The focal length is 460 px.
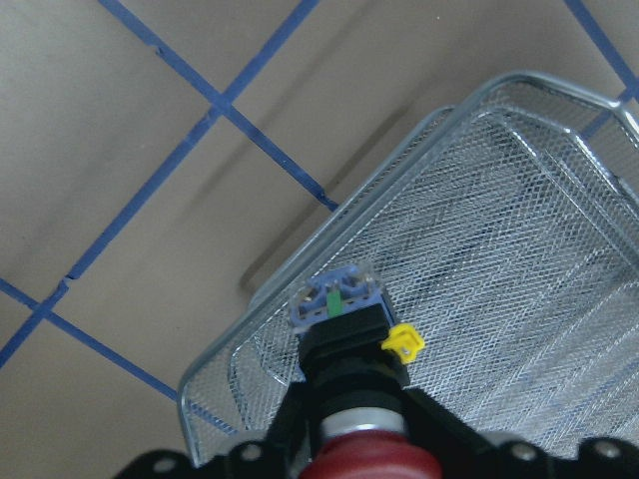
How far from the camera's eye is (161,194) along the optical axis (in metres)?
0.376

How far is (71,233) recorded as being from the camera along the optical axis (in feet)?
1.249

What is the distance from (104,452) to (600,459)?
485 mm

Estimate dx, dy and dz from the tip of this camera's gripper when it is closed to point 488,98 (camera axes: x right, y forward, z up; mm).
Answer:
(66, 56, 123)

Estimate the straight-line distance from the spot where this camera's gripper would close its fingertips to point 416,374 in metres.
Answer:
0.261

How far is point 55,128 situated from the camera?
35.1cm

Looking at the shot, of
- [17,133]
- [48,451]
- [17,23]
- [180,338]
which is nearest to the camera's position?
[17,23]

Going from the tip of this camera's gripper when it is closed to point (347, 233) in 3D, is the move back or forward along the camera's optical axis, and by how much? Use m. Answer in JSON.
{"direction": "forward", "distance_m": 0.075}

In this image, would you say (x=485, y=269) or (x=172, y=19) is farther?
(x=485, y=269)

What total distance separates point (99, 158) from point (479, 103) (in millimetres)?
288

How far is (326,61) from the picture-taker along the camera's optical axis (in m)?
0.351

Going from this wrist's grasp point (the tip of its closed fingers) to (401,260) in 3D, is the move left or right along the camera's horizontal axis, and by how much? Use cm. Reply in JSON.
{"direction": "right", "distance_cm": 5.6}

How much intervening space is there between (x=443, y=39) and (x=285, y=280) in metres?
0.236

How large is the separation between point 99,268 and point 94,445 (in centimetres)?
19.3

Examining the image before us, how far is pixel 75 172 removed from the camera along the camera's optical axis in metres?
0.364

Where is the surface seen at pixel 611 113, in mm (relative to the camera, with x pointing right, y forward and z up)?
(123, 197, 54)

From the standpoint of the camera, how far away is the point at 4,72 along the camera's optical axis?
0.335 metres

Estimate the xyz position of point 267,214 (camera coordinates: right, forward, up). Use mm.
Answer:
(-46, 389, 21)

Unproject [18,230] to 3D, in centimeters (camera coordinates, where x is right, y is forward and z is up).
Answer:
(-24.6, 37.6, 0.8)

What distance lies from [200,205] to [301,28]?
0.158m

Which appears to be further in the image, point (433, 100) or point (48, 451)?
point (48, 451)

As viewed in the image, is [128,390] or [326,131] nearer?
[326,131]

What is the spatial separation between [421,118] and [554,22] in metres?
0.122

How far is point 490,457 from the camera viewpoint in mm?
104

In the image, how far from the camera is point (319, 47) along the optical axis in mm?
347

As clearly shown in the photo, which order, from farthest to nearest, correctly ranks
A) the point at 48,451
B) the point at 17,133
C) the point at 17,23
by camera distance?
1. the point at 48,451
2. the point at 17,133
3. the point at 17,23

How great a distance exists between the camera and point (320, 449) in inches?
4.57
